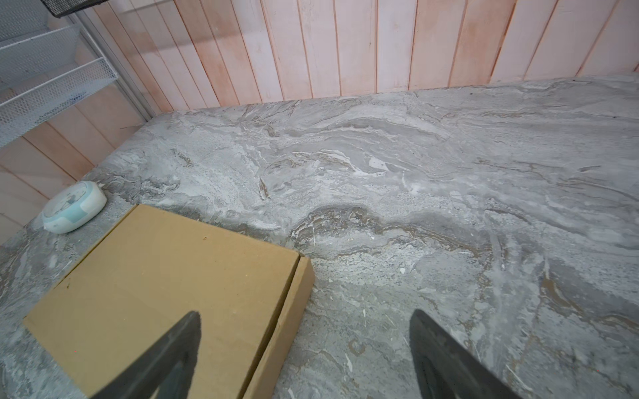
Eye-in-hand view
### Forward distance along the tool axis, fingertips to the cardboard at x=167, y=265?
About 12.8 cm.

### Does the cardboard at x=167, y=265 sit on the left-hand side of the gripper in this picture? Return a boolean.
True

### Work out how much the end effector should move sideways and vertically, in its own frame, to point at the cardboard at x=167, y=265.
Left 14.7 cm, down 8.9 cm.

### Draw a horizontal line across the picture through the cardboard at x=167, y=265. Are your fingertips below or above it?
Below.

